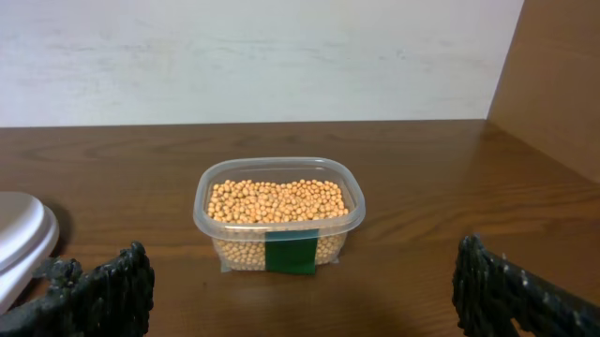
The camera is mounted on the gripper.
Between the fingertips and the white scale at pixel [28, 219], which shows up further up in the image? the white scale at pixel [28, 219]
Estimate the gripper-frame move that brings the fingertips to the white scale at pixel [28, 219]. left: 26.4 cm, down: 9.8 cm and forward: 17.3 cm
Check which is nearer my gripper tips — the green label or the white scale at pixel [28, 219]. green label
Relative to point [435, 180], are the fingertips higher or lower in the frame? lower
